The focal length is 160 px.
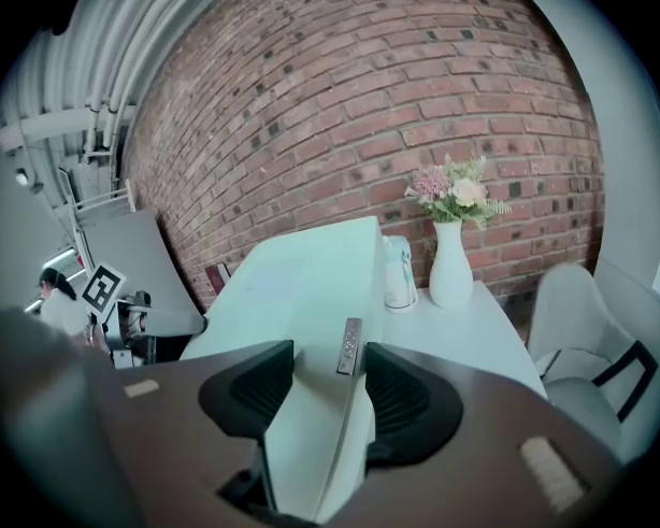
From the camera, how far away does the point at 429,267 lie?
43.0 cm

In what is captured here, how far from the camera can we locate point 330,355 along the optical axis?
0.10m

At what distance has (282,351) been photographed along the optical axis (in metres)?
0.08

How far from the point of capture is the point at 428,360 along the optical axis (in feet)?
0.20

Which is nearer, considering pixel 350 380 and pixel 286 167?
pixel 350 380

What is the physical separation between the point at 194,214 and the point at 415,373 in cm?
100.9

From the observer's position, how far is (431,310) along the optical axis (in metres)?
0.35

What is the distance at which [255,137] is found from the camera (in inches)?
16.70

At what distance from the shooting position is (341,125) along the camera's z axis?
1.138ft

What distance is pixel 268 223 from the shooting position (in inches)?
21.57

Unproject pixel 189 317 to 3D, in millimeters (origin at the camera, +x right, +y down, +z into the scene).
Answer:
(-170, 66, 156)

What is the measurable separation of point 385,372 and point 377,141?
1.514 ft

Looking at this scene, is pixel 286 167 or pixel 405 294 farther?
pixel 286 167

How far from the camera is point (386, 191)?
1.278 ft

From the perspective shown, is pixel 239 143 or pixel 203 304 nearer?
pixel 239 143

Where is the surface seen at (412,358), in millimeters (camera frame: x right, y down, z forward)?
(39, 45, 66)

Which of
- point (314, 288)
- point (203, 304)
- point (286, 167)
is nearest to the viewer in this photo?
point (314, 288)

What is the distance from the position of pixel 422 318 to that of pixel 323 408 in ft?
1.12

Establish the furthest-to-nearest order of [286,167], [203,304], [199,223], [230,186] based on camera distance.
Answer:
[203,304] > [199,223] > [230,186] > [286,167]

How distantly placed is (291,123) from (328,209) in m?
0.28

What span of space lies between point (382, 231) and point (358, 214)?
0.08 metres

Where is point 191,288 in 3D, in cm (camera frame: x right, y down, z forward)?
(-107.3, 19.5, 103.2)

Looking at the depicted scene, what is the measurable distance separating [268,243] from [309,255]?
8.5 cm
